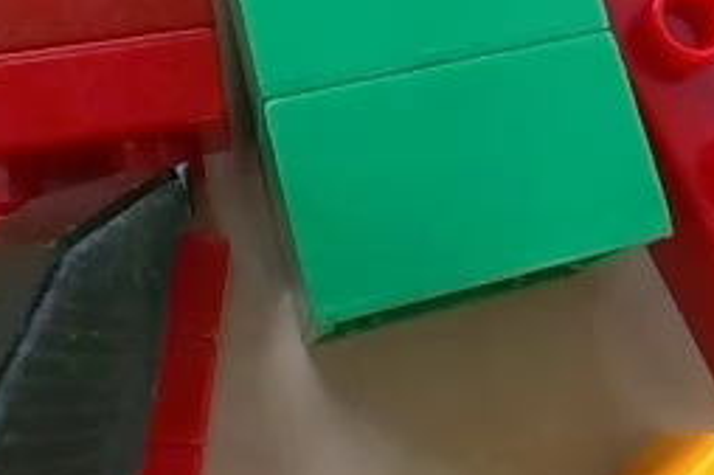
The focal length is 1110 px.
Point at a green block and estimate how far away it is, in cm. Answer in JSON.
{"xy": [462, 178], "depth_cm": 9.0}
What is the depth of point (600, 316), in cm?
11.7
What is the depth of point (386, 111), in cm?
9.0
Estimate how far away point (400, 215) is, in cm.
8.8
